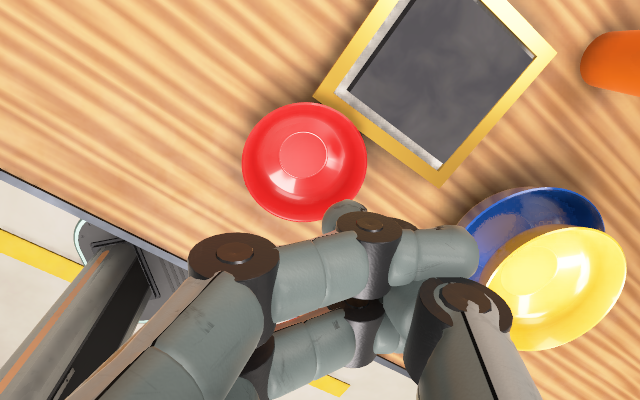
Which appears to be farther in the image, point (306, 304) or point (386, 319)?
point (386, 319)

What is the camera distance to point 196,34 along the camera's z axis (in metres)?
0.370

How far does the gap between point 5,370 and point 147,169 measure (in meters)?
0.576

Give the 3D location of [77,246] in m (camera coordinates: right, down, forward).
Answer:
(-0.705, 0.135, 1.094)

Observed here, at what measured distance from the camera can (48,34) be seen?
1.169ft

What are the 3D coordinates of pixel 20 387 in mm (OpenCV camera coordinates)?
(-513, 321, 644)

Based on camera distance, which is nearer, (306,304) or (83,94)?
(306,304)

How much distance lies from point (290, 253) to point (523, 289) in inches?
18.44

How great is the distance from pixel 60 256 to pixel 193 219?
1223 millimetres

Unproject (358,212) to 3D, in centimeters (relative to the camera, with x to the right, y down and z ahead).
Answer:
(1.0, 0.3, 9.7)

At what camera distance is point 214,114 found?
1.319ft

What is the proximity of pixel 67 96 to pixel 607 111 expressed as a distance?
0.602m

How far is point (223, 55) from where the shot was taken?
0.380 m

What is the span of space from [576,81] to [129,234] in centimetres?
54.7

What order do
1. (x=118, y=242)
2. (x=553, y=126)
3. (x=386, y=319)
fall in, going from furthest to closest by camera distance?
1. (x=118, y=242)
2. (x=553, y=126)
3. (x=386, y=319)

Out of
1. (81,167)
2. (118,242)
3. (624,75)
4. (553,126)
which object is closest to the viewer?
(624,75)

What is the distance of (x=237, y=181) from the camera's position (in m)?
0.435

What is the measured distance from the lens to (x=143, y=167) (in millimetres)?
417

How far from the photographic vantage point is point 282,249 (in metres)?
0.077

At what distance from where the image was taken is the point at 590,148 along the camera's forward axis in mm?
466

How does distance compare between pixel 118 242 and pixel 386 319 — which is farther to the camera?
pixel 118 242

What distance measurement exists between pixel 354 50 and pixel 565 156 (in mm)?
305

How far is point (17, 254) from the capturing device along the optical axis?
1343mm
